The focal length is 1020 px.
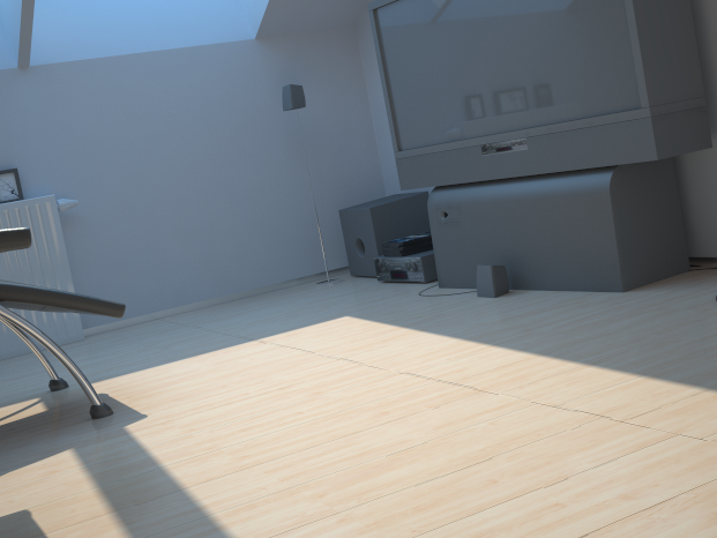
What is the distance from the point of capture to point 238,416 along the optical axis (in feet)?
10.3

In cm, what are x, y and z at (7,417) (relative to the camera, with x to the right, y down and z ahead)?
(-129, 55, 380)

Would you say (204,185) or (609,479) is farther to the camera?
(204,185)

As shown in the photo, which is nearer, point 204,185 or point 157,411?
point 157,411

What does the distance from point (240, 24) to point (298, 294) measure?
1.69 metres

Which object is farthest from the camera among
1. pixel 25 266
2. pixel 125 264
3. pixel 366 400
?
pixel 125 264

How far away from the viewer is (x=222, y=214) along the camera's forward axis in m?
6.01

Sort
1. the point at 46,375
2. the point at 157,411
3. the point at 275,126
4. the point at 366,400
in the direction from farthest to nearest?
the point at 275,126
the point at 46,375
the point at 157,411
the point at 366,400

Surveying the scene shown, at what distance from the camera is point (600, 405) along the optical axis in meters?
2.54

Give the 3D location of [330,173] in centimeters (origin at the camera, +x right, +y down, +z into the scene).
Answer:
(-17, -59, 633)

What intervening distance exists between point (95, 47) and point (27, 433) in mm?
2887

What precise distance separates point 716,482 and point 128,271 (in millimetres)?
4341

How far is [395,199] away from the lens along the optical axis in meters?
5.89

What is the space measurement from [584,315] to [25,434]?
1977 mm

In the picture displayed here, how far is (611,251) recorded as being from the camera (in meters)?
4.00

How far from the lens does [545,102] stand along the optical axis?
4203mm

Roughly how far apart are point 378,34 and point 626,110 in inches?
64.3

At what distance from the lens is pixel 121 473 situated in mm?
2736

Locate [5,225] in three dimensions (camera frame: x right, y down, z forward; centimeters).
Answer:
(-184, -23, 535)

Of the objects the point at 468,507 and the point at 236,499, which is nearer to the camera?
the point at 468,507

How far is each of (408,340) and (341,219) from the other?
2.32 metres

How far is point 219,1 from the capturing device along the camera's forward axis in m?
6.15

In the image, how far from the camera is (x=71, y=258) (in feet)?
18.5
